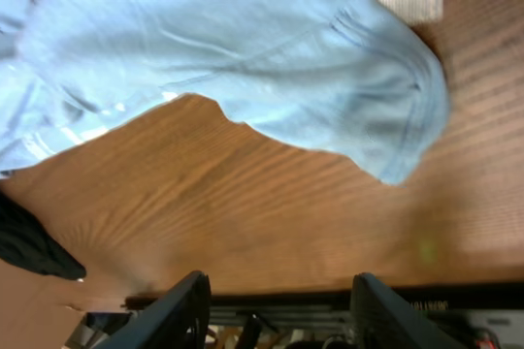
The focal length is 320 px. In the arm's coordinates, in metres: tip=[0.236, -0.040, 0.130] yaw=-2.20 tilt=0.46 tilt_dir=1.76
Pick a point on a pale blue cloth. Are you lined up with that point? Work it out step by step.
Pale blue cloth: at (315, 69)
Going straight down, the gripper lands at: (353, 86)
Gap right in the picture ≈ -0.024 m
Gap up in the picture ≈ 0.006 m
Picture right, in the arm's axes = (cos(yaw), sin(yaw)) = (cos(-2.20), sin(-2.20)) = (-0.589, -0.808)
Picture up, in the arm's axes = (-sin(yaw), cos(yaw)) = (0.808, -0.589)
Move = gap right * picture right + gap up * picture up = -0.024 * (-0.589, -0.808) + 0.006 * (0.808, -0.589) = (0.019, 0.016) m
New position = tip + move = (0.236, -0.040) + (0.019, 0.016) = (0.255, -0.024) m
Length of the move = sqrt(0.019^2 + 0.016^2) = 0.025 m
Lined up (within 0.02 m)? 0.025 >= 0.02, so no
